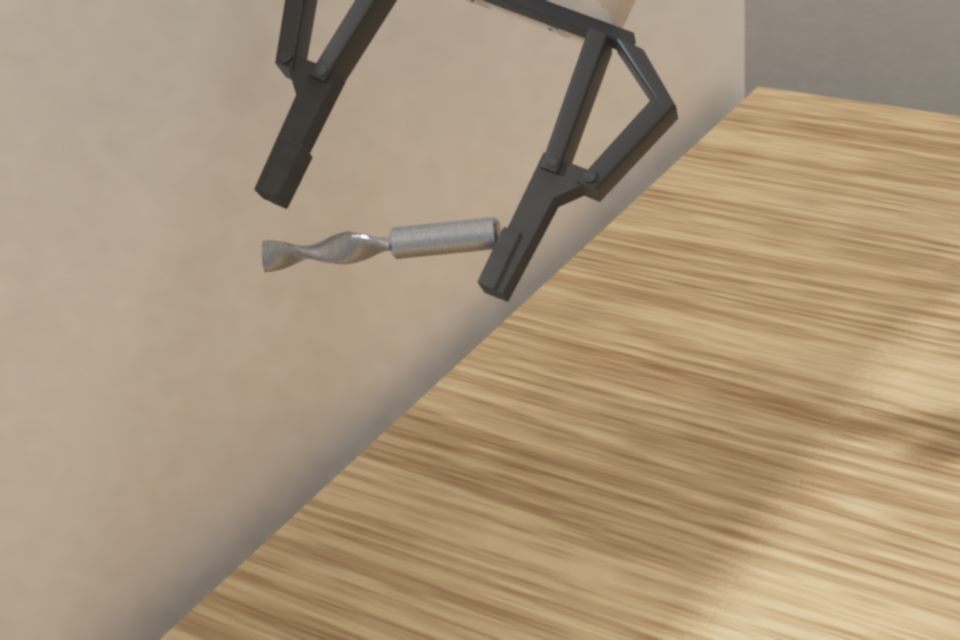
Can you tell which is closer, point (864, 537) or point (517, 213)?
point (517, 213)

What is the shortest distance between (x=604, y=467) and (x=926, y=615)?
161mm

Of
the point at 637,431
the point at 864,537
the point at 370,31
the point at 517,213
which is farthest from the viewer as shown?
the point at 637,431

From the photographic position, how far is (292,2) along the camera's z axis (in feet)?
1.983

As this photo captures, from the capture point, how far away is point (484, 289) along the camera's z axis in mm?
572

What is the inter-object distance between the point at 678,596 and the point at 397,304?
0.213 m

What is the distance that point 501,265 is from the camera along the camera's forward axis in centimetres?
56.5

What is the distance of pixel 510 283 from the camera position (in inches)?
22.32

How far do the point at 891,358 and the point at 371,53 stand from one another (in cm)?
28.8

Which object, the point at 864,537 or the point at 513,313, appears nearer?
the point at 864,537

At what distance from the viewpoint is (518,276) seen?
572 mm

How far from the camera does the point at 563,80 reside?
868 millimetres

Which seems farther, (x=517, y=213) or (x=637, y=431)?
(x=637, y=431)

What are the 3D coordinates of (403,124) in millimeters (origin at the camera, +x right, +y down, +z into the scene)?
(-35, -91, 746)

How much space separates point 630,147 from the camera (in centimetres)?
56.7

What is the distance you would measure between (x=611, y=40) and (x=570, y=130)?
39 millimetres

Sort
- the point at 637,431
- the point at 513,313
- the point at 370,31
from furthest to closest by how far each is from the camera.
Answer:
the point at 513,313 > the point at 637,431 > the point at 370,31

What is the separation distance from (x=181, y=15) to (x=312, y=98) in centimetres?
6.0

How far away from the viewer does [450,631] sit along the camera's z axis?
2.088ft

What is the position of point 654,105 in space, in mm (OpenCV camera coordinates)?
(62, -76, 569)

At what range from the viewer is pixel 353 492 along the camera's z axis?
0.721 meters

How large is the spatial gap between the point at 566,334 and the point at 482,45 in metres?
0.152

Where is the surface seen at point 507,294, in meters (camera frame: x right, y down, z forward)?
(0.010, -0.009, 0.570)
